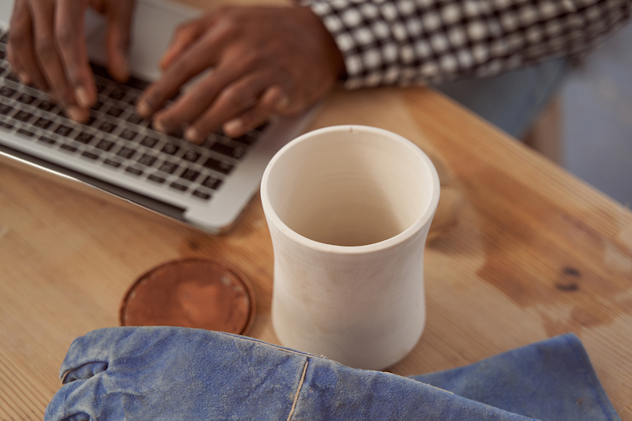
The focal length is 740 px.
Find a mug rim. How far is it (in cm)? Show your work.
Location: (363, 247)
Edges: (261, 201), (440, 189)
Span in the image = sqrt((440 - 261)^2 + (201 - 189)^2) = 179 px
True span ≈ 8.2 cm
Distance from the camera = focal length * true span / span in the image = 740 * 8.2 / 179 = 33.9 cm
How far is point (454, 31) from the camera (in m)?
0.566
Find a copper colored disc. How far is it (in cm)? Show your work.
Location: (191, 298)
Edges: (125, 296), (253, 298)
Span in the image = sqrt((253 - 125)^2 + (298 - 296)^2) = 128 px
True span ≈ 7.6 cm
Distance from the camera = focal length * true span / span in the image = 740 * 7.6 / 128 = 43.9 cm
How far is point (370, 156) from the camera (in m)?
0.380
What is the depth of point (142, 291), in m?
0.439
